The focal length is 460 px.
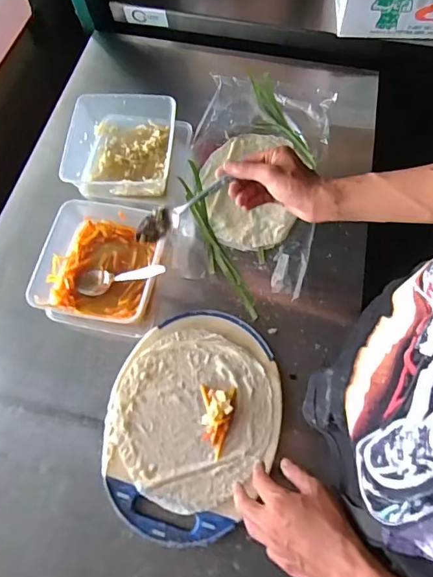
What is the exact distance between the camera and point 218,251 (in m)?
0.727

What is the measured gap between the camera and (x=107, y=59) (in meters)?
0.947

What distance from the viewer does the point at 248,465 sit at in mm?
641

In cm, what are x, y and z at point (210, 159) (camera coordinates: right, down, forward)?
(-1.0, -23.3, 77.6)

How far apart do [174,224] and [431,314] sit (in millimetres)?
322

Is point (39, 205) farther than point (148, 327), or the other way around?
point (39, 205)

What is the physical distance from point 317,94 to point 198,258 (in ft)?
1.235

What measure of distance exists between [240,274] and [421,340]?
36.5 cm

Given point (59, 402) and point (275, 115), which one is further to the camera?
point (275, 115)

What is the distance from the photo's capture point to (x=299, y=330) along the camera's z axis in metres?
0.690

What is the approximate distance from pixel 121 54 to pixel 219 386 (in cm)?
73.3

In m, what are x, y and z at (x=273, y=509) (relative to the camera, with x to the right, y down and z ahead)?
(0.061, 0.214, 0.536)

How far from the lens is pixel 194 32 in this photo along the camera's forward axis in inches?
33.98

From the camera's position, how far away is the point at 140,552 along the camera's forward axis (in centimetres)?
63.5

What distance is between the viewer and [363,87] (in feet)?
2.878

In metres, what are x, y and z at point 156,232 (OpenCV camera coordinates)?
(-0.077, -0.079, 0.596)

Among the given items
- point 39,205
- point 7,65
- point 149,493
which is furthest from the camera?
point 7,65

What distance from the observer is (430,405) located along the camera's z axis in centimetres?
35.6

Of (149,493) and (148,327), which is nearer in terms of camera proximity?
(149,493)

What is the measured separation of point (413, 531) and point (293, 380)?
0.351m

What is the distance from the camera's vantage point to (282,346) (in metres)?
0.686

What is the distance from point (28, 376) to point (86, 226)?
0.742 ft

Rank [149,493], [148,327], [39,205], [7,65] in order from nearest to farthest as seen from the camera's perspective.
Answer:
[149,493] < [148,327] < [39,205] < [7,65]
